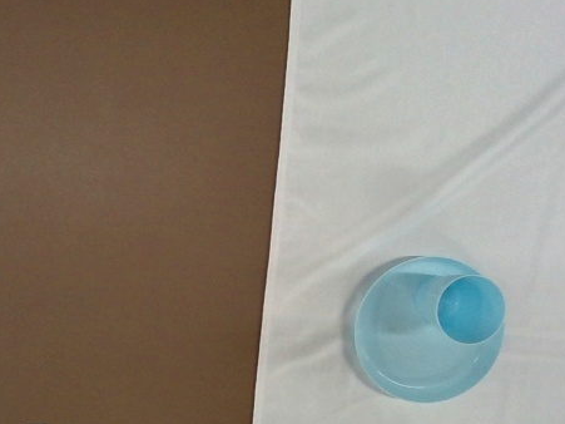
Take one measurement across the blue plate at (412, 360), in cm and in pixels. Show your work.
Actual size: about 18.4 cm
Opposite edges: (395, 266), (455, 396)
Size in pixels = sqrt((455 - 395)^2 + (396 - 266)^2) = 143 px
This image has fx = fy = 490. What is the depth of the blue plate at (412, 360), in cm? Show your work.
Depth = focal length * actual size / size in pixels = 490 * 18.4 / 143 = 63.0 cm
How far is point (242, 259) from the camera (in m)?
0.603
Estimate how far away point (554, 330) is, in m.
0.613
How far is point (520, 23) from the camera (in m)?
0.567
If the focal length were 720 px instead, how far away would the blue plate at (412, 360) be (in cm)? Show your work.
Depth = focal length * actual size / size in pixels = 720 * 18.4 / 143 = 92.6 cm
